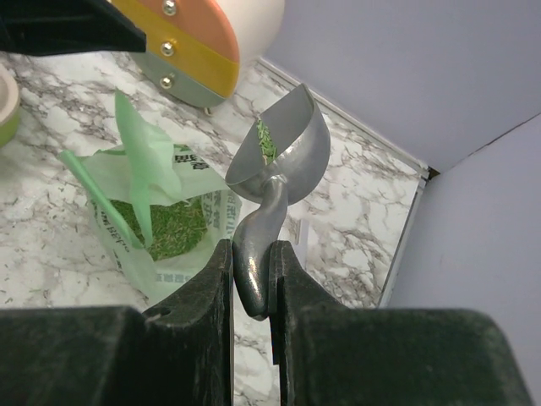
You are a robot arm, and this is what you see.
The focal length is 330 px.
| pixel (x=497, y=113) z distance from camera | 61.1 centimetres |
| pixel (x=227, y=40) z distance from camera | 46.6 centimetres |
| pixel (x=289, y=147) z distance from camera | 20.4 centimetres |
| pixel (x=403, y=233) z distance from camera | 70.0 centimetres |
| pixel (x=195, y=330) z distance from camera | 6.8 centimetres |
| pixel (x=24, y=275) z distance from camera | 47.5 centimetres |
